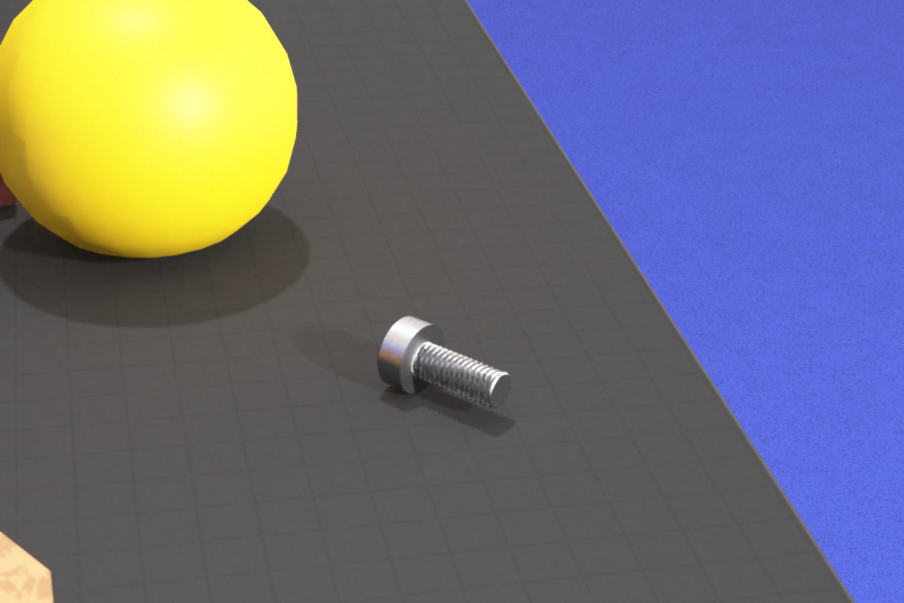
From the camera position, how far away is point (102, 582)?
33.0 centimetres

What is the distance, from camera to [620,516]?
1.156 feet

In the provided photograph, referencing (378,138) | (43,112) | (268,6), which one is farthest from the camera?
(268,6)

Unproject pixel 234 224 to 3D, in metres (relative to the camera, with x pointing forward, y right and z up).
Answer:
(0.428, -0.050, 0.018)

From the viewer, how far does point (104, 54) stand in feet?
1.319

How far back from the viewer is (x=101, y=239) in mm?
419

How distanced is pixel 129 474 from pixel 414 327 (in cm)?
6.6

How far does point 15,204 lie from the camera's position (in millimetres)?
467

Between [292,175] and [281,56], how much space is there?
6.2 cm

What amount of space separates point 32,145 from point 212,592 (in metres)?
0.127

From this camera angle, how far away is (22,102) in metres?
0.408

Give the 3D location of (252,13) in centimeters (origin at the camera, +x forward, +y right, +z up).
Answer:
(42.7, -4.6, 6.6)

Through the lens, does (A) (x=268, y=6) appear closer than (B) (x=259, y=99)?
No

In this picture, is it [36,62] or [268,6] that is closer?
[36,62]

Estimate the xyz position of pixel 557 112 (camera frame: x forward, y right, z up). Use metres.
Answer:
(2.924, 0.166, 0.297)

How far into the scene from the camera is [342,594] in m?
0.329

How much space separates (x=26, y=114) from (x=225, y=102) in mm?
44

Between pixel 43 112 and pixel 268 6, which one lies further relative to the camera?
pixel 268 6

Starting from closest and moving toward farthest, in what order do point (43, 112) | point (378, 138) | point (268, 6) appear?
point (43, 112) < point (378, 138) < point (268, 6)

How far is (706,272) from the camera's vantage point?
2448mm

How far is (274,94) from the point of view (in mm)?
420

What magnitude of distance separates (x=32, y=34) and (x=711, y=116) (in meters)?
2.575

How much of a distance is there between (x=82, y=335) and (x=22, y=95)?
5.4 cm
